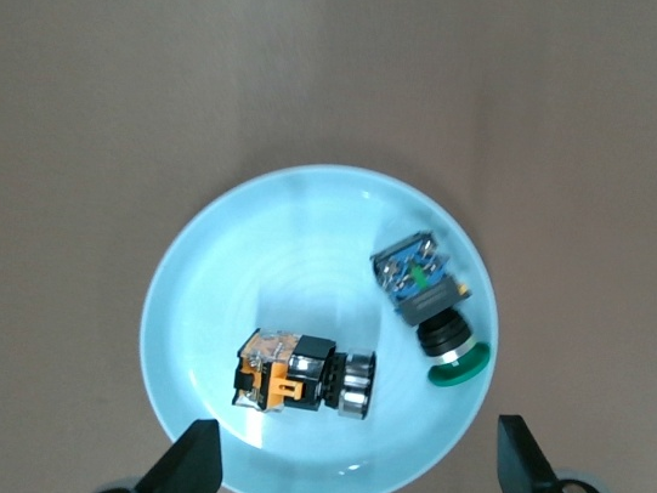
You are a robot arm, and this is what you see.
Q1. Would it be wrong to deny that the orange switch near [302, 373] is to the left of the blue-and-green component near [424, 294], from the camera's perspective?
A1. Yes.

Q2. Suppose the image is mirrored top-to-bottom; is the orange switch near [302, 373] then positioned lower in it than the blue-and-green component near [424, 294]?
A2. No.

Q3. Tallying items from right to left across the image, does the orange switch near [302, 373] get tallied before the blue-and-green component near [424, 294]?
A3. No.

